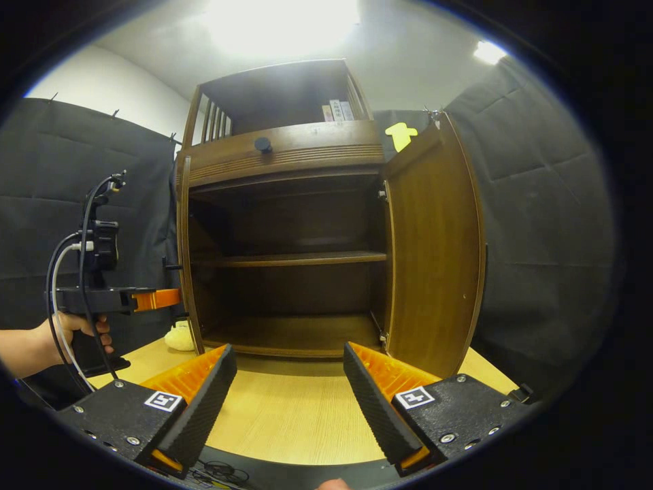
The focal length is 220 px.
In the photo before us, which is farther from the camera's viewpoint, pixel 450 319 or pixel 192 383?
pixel 450 319

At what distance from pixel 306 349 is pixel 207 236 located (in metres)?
0.51

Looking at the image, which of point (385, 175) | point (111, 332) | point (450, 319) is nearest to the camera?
point (450, 319)

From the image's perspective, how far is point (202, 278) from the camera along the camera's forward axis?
607 millimetres

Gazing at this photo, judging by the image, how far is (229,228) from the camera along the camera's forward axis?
0.81m

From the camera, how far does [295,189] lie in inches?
25.08

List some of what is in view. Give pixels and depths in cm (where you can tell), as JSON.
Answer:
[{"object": "brown shoe cabinet", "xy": [287, 154], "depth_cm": 48.5}, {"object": "wooden table", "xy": [287, 422]}, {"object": "shelf", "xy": [287, 258], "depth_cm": 52.3}]

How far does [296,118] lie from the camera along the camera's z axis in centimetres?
82.3

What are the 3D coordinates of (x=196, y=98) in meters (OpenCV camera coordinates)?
(-0.436, -0.623, 0.514)

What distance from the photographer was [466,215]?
22.9 cm

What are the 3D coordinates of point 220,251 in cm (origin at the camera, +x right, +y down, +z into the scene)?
(-38.2, 2.6, 72.4)

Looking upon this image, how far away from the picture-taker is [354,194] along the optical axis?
0.82 meters

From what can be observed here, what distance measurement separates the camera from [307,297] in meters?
0.87

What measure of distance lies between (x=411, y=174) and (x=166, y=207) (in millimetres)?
1355

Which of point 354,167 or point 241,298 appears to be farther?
point 241,298

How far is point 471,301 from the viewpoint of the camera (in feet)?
0.71

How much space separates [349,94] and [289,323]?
104.5cm

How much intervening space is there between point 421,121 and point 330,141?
3.865 feet
